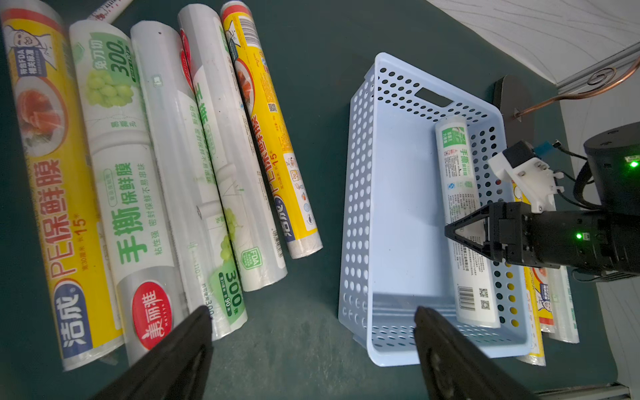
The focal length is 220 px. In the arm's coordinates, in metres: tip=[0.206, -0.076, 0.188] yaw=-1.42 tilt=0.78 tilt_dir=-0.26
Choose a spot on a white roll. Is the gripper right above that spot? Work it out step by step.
White roll: at (198, 227)
Spot straight below the gripper: (266, 284)
Gap right in the image ≈ -0.063 m
Gap up in the image ≈ 0.050 m
Image right, in the arm's axes = (cos(yaw), sin(yaw)) = (cos(-1.42), sin(-1.42)) = (0.150, -0.989)
Image up, in the arm's axes = (-sin(yaw), cos(yaw)) = (0.989, 0.150)
Move = gap right * image right + gap up * image up = -0.063 * (0.150, -0.989) + 0.050 * (0.989, 0.150) = (0.040, 0.070) m
New position = tip + move = (0.206, -0.076) + (0.040, 0.070) = (0.246, -0.006) m
Distance to move = sqrt(0.040^2 + 0.070^2) = 0.081 m
Lined up (within 0.02 m)? 0.081 >= 0.02, so no
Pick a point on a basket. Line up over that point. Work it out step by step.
Basket: at (396, 264)
Spot straight below the gripper: (266, 284)
Gap right in the image ≈ 0.198 m
Gap up in the image ≈ 0.011 m
Image right, in the arm's axes = (cos(yaw), sin(yaw)) = (cos(-1.42), sin(-1.42)) = (0.150, -0.989)
Image up, in the arm's axes = (-sin(yaw), cos(yaw)) = (0.989, 0.150)
Move = gap right * image right + gap up * image up = 0.198 * (0.150, -0.989) + 0.011 * (0.989, 0.150) = (0.041, -0.194) m
New position = tip + move = (0.206, -0.076) + (0.041, -0.194) = (0.247, -0.270) m
Distance to move = sqrt(0.041^2 + (-0.194)^2) = 0.198 m
Lined up already (within 0.02 m)? 0.198 >= 0.02, so no
